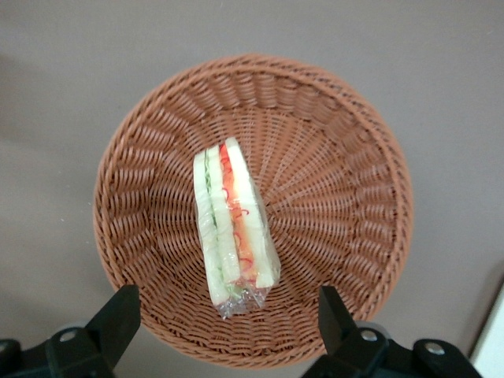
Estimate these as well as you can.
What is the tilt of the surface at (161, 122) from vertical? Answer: 29 degrees
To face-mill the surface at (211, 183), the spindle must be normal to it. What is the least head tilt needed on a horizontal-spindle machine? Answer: 58 degrees
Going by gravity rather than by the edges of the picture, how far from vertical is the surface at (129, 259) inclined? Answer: 30 degrees
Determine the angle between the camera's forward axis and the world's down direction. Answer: 6 degrees
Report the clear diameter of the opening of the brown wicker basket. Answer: 0.273 m
